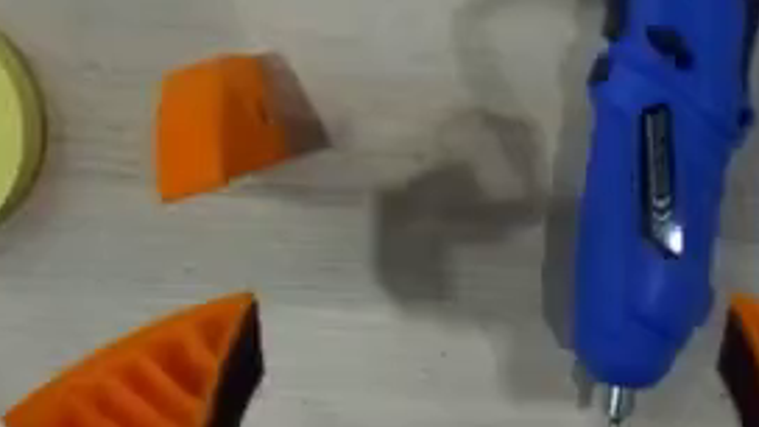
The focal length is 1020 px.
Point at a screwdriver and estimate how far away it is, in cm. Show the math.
Position in the image: (671, 107)
Opposite edges: (586, 87), (750, 104)
Size in the image = √((750 - 586)² + (104 - 87)²) = 165 px
Actual size ≈ 5.4 cm
Distance from the camera = focal length × actual size / size in the image = 1020 × 5.4 / 165 = 33.4 cm
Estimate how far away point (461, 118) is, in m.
0.372
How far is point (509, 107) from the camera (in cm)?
37.1
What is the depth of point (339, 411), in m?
0.396
